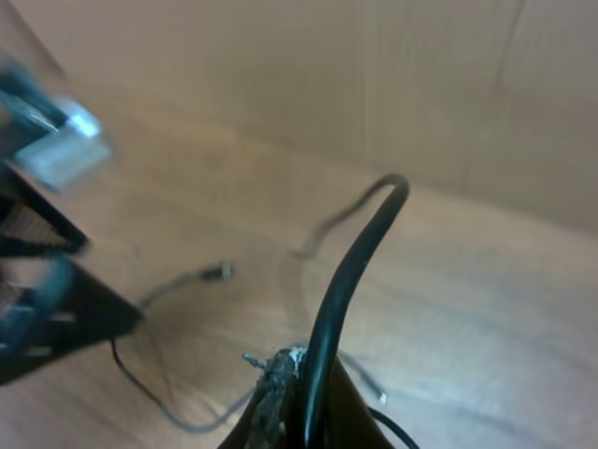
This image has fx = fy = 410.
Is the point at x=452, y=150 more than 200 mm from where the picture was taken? Yes.
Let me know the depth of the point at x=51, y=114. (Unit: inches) ~8.6 in.
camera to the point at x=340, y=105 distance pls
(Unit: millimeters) ~530 mm.
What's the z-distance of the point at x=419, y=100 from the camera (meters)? ~0.460 m.
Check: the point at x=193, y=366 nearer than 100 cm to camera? Yes.
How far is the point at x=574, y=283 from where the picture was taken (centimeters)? ~46.3 cm.
